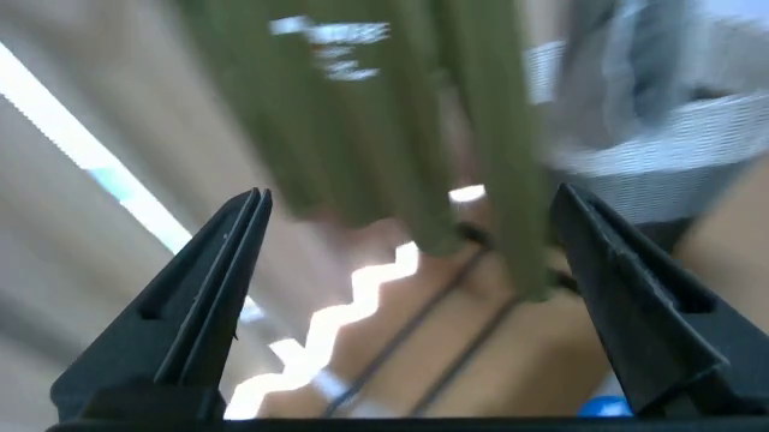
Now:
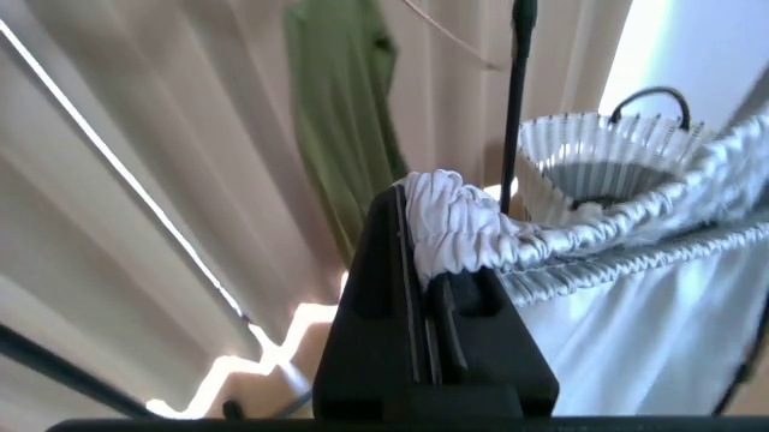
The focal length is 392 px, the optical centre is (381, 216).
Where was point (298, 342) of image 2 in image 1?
[332, 346]
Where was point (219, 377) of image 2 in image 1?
[252, 401]
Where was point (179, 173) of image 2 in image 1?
[161, 164]
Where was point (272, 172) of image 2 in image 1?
[256, 154]
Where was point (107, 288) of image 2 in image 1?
[111, 304]
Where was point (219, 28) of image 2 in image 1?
[169, 4]
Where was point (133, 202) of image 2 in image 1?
[119, 201]
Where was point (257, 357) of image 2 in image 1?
[289, 369]
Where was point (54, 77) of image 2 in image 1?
out of view
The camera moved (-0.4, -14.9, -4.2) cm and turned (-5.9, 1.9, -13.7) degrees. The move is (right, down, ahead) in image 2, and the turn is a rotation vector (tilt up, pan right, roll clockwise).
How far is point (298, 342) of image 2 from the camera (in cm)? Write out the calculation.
In image 1: (332, 346)
Lens distortion: small
Corrected for the turn = (332, 346) rotated by (5.9, -1.9, 13.7) degrees = (296, 287)
Shift in y = 287 − 342 = -55 px
Pixels from centre = 287 − 216 = 71 px
Depth = (focal length × move down − pixels from centre × move ahead) / shift = (392 × (-14.9) − 71 × (-4.2)) / (-55) = (-5840.8 − (-298.2)) / (-55) = -5542.6 / (-55) = 100.8 cm
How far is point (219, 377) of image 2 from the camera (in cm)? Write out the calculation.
In image 1: (252, 401)
Lens distortion: small
Corrected for the turn = (252, 401) rotated by (5.9, -1.9, 13.7) degrees = (208, 320)
Shift in y = 320 − 377 = -57 px
Pixels from centre = 320 − 216 = 104 px
Depth = (focal length × move down − pixels from centre × move ahead) / shift = (392 × (-14.9) − 104 × (-4.2)) / (-57) = (-5840.8 − (-436.8)) / (-57) = -5404 / (-57) = 94.8 cm
